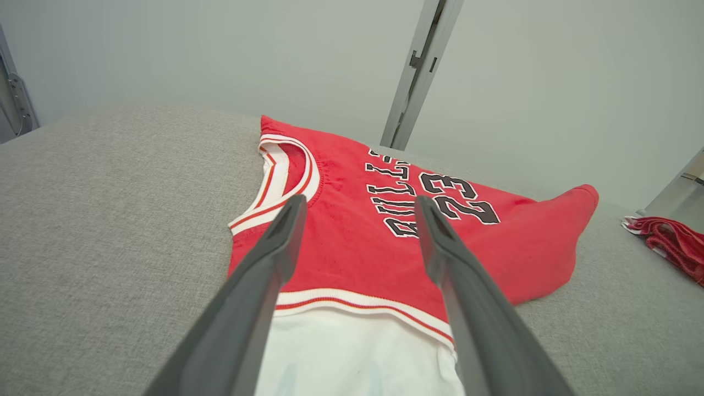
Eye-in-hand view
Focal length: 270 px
Operator: Please tell me whether the surface at column 168, row 85 or the surface at column 122, row 291 is farther from the camera.
Robot: Of the surface at column 168, row 85 and the surface at column 122, row 291, the one sitting further away is the surface at column 168, row 85.
Operator: Please tell me whether the surface at column 437, row 276 or the surface at column 203, row 245 is farther from the camera.
Robot: Of the surface at column 437, row 276 and the surface at column 203, row 245, the one sitting further away is the surface at column 203, row 245.
Operator: Please tell me whether the surface at column 540, row 315 or the surface at column 306, row 114 is farther from the camera.
Robot: Of the surface at column 540, row 315 and the surface at column 306, row 114, the one sitting further away is the surface at column 306, row 114.
Operator: Give the depth of the surface at column 481, row 103 relative to the camera. Measure in centimeters.
Robot: In camera coordinates, the surface at column 481, row 103 has a depth of 71.1 cm.
Operator: How distant is the surface at column 168, row 85 from the surface at column 437, row 276? Measure in centimeters.
Robot: Taking depth into account, the surface at column 437, row 276 and the surface at column 168, row 85 are 83.9 cm apart.
